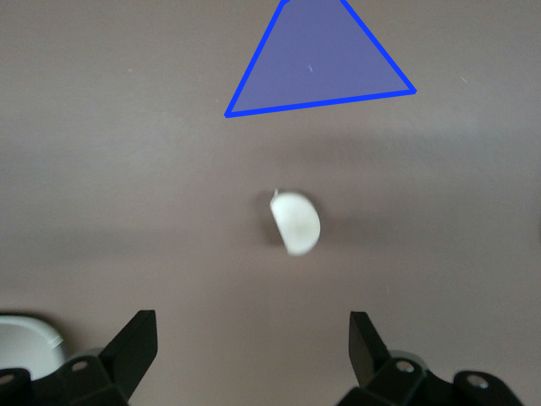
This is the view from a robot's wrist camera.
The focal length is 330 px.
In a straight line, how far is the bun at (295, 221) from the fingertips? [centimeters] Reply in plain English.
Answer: The gap between the jaw tips and the bun at (295, 221) is about 18.5 cm.
